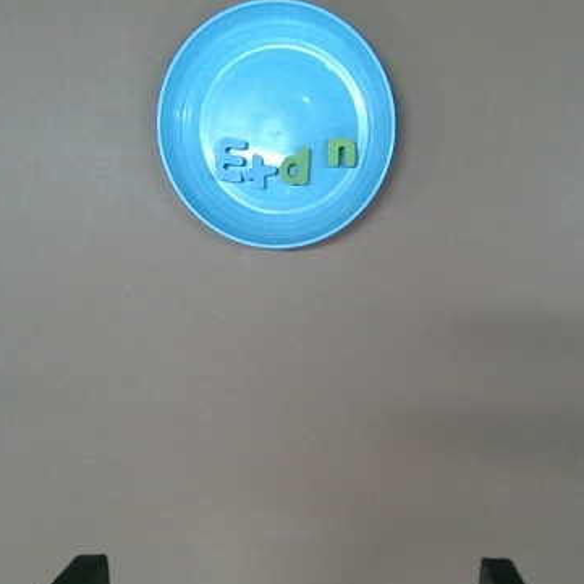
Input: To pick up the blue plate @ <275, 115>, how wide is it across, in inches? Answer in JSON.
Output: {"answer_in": 7.8}
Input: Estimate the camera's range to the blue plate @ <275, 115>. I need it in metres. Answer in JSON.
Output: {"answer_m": 0.539}
